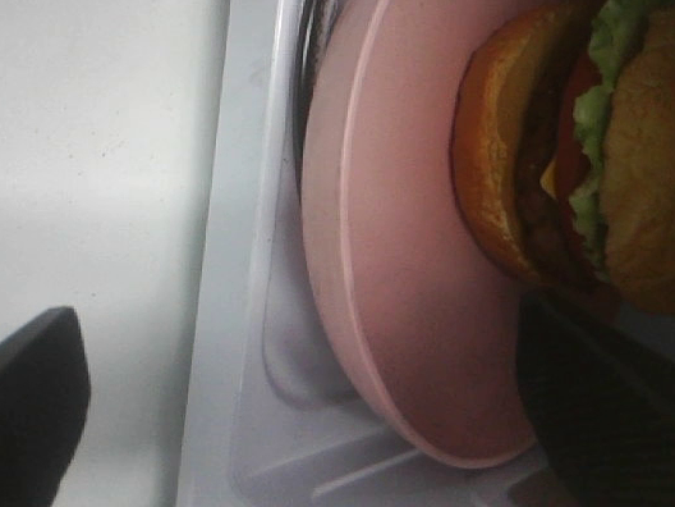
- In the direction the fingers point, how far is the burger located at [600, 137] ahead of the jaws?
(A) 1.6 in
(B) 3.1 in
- B
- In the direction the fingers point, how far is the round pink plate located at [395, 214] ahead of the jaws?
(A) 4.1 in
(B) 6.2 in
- A
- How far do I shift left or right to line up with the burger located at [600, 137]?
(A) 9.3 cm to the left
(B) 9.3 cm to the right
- B
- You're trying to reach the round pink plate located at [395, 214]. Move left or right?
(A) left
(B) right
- B
